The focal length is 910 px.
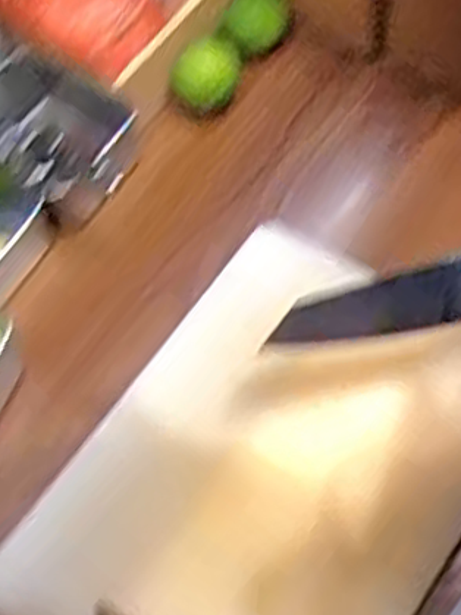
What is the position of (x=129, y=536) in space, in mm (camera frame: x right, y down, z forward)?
(-67, 152, 596)

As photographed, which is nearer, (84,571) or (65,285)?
(84,571)

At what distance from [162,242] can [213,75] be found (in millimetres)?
142

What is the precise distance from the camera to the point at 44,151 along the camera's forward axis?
743 millimetres

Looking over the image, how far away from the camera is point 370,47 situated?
2.508 ft

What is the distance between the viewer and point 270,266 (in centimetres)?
69.1

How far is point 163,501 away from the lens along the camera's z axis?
608 millimetres

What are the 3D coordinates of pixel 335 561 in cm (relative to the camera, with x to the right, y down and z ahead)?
(6.8, 16.5, 58.4)

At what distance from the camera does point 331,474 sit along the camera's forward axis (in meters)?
0.611

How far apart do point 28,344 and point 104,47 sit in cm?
24.1

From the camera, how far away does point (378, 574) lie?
0.576 meters

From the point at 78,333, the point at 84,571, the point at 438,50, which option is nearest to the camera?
the point at 84,571

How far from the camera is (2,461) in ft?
2.118

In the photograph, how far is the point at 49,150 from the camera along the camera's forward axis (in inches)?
29.29

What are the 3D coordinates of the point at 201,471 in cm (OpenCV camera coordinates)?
(-2.0, 11.2, 61.6)

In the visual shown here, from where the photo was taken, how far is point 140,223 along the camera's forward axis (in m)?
0.728

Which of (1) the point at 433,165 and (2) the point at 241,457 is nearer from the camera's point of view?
(2) the point at 241,457

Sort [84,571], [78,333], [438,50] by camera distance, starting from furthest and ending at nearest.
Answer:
[438,50] → [78,333] → [84,571]

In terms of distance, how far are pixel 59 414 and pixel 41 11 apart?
32.7 cm

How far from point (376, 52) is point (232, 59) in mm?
119

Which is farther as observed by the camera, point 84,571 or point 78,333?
point 78,333

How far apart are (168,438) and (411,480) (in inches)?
6.60

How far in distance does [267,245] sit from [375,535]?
234 millimetres
